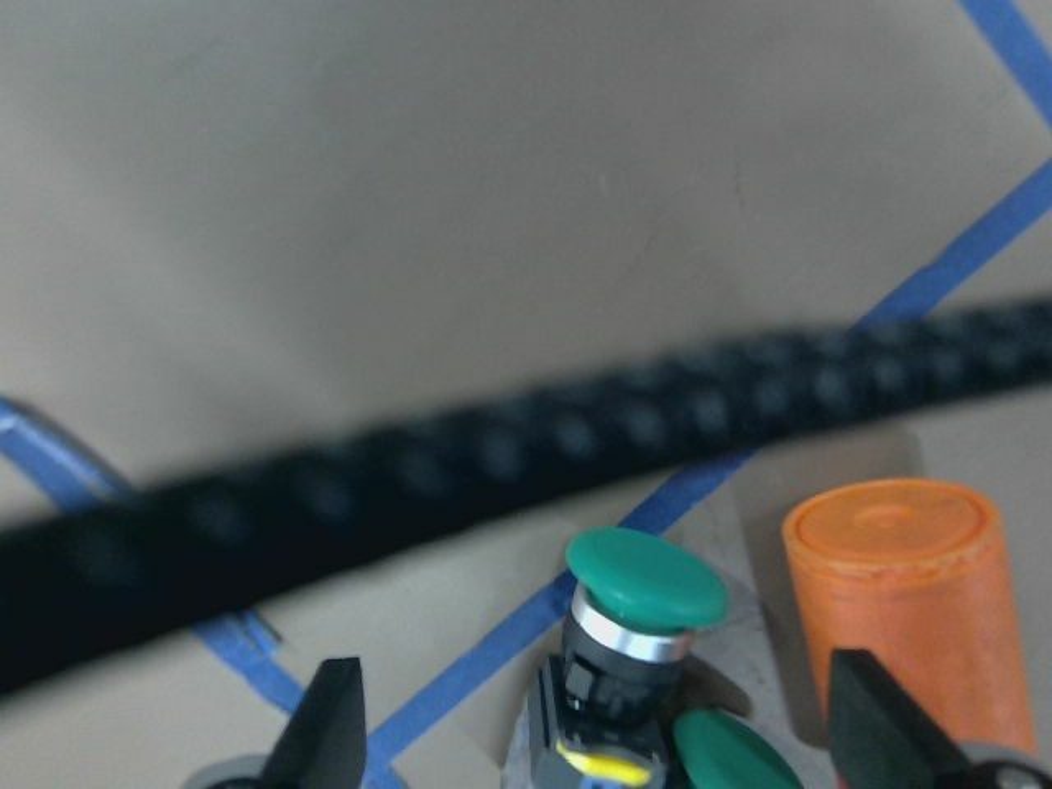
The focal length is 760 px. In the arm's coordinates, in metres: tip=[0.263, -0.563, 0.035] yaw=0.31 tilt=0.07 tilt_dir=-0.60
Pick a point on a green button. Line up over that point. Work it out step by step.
Green button: at (648, 584)
Going straight down, the gripper lands at: (583, 641)
Offset right in the image ~ 0.014 m
Offset up in the image ~ 0.014 m
Image right, in the arm's axes = (cos(yaw), sin(yaw)) = (cos(0.31), sin(0.31)) = (0.952, 0.305)
Image up, in the arm's axes = (-sin(yaw), cos(yaw)) = (-0.305, 0.952)
Move = offset right * image right + offset up * image up = 0.014 * (0.952, 0.305) + 0.014 * (-0.305, 0.952) = (0.009, 0.018) m
New position = tip + move = (0.263, -0.563) + (0.009, 0.018) = (0.272, -0.545) m
Length of the move = sqrt(0.009**2 + 0.018**2) = 0.02012 m
Lined up before the move (within 0.02 m)? 0.02012 >= 0.02, so no
